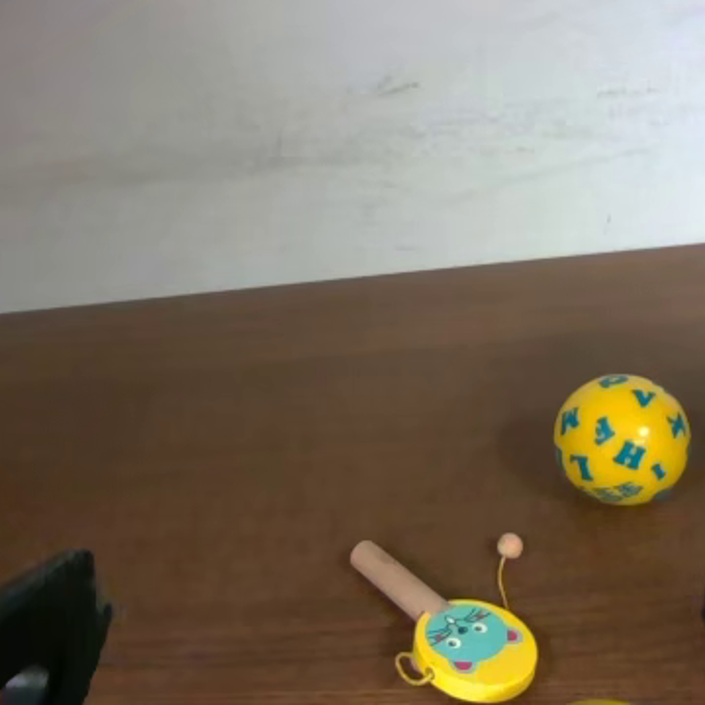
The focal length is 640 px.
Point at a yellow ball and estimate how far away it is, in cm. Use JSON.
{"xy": [619, 433], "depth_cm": 29.8}
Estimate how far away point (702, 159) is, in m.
0.559
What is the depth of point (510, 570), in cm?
30.4
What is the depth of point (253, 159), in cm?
56.6
